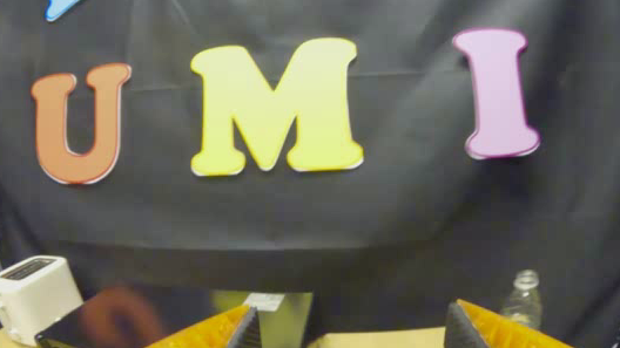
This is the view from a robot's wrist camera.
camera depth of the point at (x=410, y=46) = 69 cm
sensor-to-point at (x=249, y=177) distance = 74 cm
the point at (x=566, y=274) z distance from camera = 67 cm
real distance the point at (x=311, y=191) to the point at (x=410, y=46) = 38 cm
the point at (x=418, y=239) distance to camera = 70 cm
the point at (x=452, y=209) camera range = 69 cm
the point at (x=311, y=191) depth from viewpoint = 72 cm
